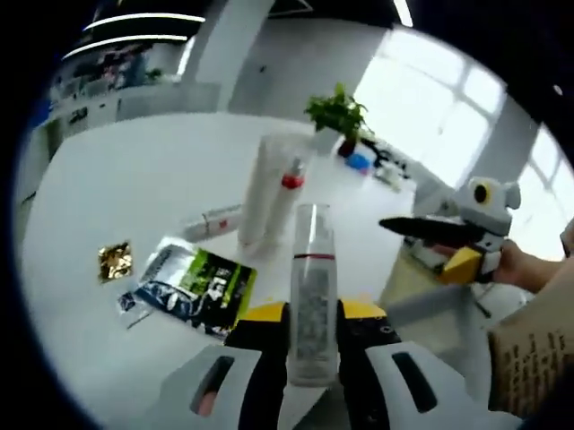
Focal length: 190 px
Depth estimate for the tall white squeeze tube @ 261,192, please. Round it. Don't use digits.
Twenty-one centimetres.
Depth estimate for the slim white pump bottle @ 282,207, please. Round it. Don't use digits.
Twenty-seven centimetres.
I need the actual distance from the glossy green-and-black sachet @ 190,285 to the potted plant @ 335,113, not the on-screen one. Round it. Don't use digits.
One hundred centimetres.
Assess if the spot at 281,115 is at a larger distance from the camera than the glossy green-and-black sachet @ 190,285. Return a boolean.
True
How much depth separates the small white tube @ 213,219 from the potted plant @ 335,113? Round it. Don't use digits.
Sixty-two centimetres.
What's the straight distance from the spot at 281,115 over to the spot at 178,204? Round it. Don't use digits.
Two hundred sixty-seven centimetres.
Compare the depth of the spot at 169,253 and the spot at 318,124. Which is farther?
The spot at 318,124.
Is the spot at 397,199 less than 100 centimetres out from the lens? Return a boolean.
True
